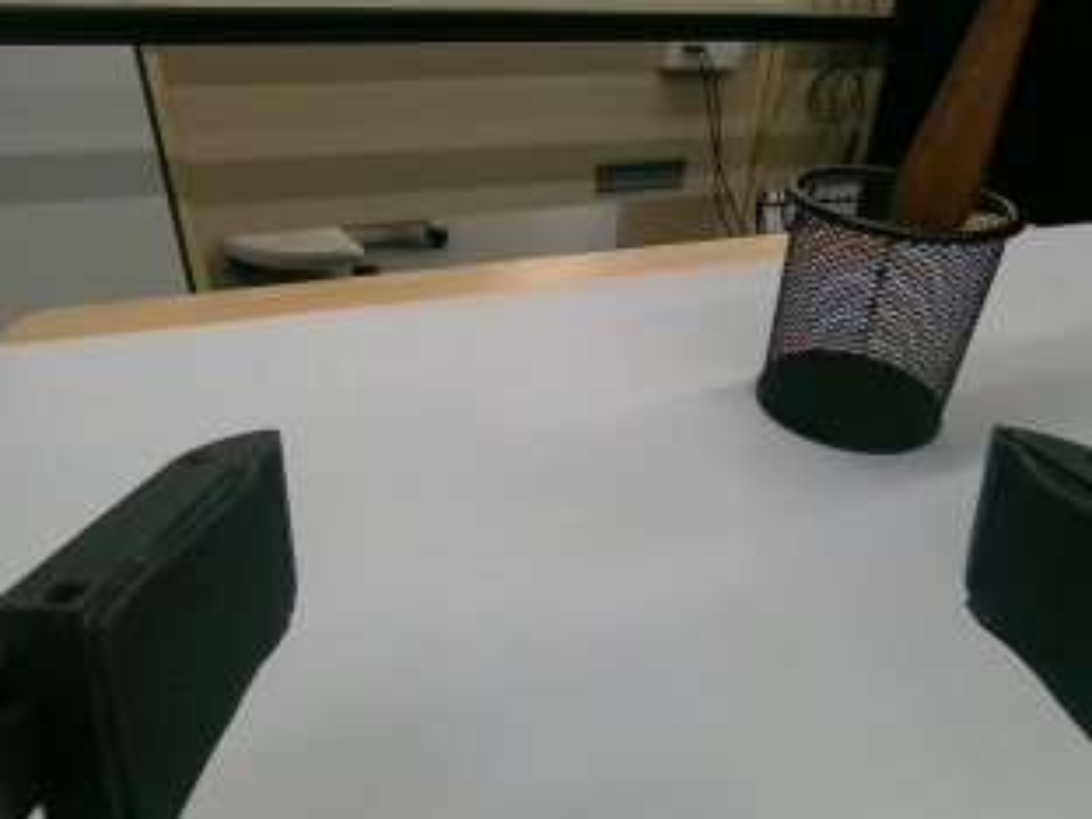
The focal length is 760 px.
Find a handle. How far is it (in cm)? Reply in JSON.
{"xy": [960, 110], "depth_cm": 28.2}
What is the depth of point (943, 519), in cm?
28.6
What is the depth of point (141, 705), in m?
0.062
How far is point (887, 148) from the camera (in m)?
1.415
